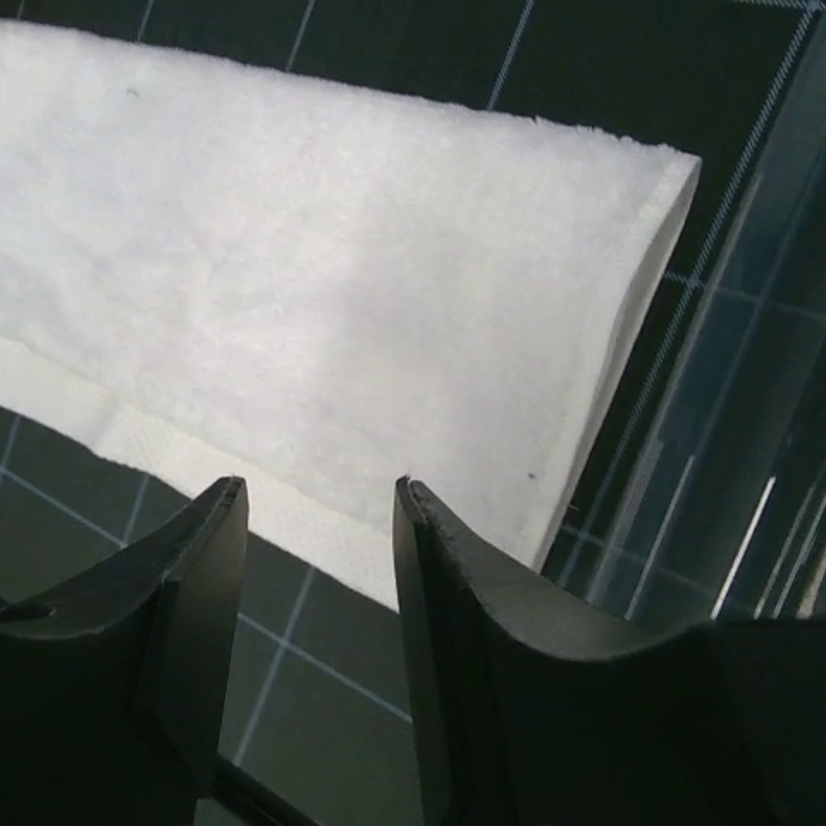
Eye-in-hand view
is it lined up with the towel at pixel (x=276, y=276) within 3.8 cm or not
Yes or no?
no

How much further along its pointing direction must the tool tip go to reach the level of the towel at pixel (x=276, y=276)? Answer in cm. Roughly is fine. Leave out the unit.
16

